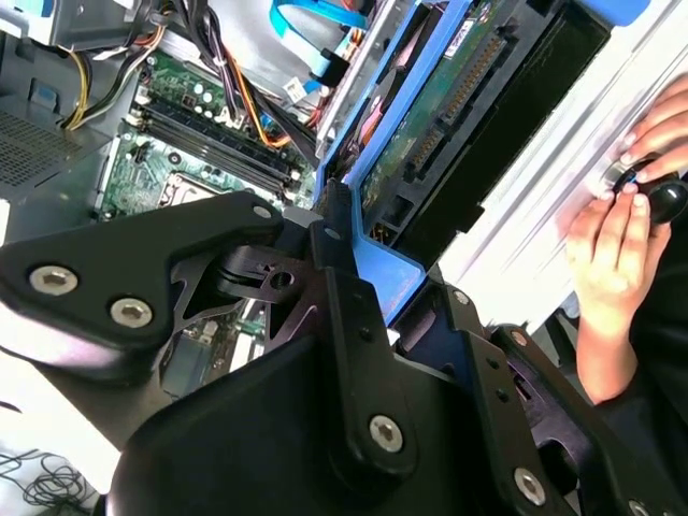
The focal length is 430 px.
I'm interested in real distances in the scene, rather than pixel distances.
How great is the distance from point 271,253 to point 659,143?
43.4cm

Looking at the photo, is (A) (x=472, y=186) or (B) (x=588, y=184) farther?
(B) (x=588, y=184)

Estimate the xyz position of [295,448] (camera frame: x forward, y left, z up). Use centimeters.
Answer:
(6.3, 0.7, -2.9)

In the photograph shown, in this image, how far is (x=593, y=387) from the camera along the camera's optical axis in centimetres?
61.5

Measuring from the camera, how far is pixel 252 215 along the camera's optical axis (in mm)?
107

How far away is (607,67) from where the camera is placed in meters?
0.39

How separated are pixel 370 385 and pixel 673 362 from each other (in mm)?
705

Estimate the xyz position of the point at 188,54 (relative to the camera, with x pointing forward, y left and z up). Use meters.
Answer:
(0.361, 0.132, 0.172)

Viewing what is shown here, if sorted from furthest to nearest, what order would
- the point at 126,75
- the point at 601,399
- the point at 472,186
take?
the point at 601,399
the point at 126,75
the point at 472,186

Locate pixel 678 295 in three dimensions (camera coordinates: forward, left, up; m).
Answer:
(0.602, -0.481, -0.057)

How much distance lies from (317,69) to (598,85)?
1.107 ft

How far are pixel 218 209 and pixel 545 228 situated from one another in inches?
17.67

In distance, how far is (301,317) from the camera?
0.10 meters

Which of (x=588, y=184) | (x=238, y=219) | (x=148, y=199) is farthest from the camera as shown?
(x=588, y=184)

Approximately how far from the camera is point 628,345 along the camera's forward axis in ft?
1.77

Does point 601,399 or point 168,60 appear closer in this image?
point 168,60

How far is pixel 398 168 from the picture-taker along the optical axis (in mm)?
129

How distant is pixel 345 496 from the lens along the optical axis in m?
0.06

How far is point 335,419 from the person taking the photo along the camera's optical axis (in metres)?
0.07

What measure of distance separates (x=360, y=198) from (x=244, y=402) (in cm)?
9.4

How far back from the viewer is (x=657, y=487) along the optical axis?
8.4cm

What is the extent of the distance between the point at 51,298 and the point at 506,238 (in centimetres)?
47.1

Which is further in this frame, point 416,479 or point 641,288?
point 641,288
